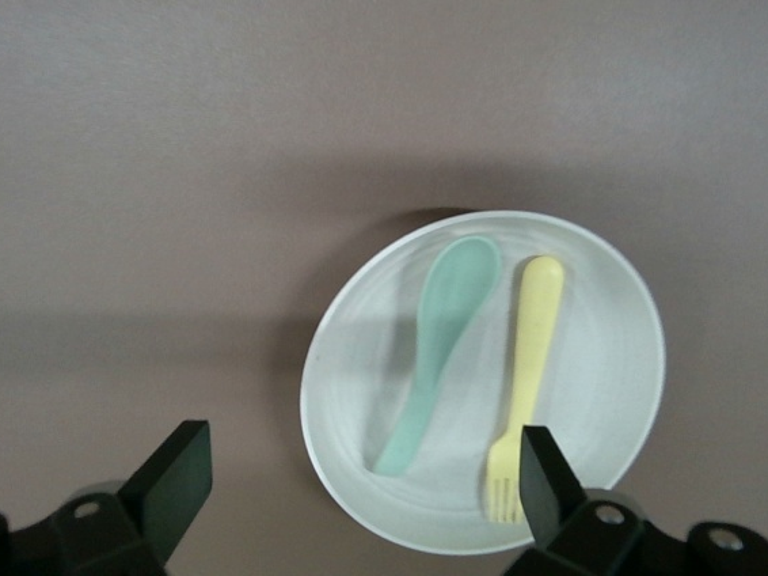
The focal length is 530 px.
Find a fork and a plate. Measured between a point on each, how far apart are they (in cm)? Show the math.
Fork: at (540, 290), depth ~ 28.7 cm
Plate: at (599, 400), depth ~ 31.5 cm
Difference in the image plane ~ 8.1 cm
Depth difference = 31.5 - 28.7 = 2.8 cm
Total distance = sqrt(difference in the image plane**2 + depth difference**2) = sqrt(8.1**2 + 2.8**2) = 8.6 cm
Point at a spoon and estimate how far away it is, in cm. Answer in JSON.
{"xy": [466, 271], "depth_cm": 27.5}
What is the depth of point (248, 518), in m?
0.30
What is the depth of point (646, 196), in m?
0.29
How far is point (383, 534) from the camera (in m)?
0.29
